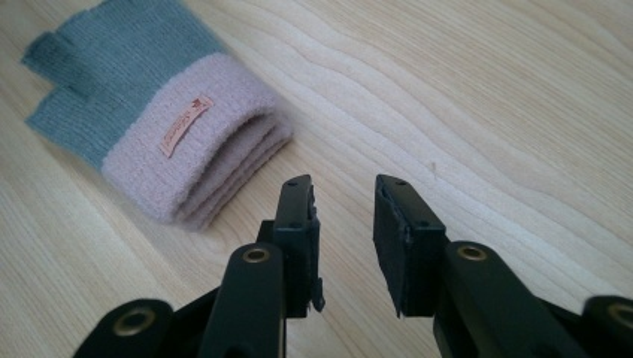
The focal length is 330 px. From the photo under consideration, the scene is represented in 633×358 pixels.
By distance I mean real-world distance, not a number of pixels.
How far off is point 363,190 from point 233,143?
0.069 m

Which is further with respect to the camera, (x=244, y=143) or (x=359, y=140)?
(x=359, y=140)

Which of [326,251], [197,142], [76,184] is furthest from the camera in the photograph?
[76,184]

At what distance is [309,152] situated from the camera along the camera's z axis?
178 mm

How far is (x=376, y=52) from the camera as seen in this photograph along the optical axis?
194 mm

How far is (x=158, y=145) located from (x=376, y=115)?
113 millimetres

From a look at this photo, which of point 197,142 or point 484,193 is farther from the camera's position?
point 484,193

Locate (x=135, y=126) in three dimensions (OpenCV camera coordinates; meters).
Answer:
(-0.087, -0.025, 0.155)

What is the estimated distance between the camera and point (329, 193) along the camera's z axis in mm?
170

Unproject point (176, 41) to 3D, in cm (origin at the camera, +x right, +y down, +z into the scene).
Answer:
(-8.2, -8.2, 19.1)

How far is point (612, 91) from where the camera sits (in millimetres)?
175

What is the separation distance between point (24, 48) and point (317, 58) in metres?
0.197

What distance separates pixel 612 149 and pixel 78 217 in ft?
0.935

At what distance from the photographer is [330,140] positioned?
0.587ft

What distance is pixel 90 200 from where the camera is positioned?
17.9 centimetres

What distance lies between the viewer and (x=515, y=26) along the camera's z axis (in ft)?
0.631

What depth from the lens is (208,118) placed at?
0.469ft
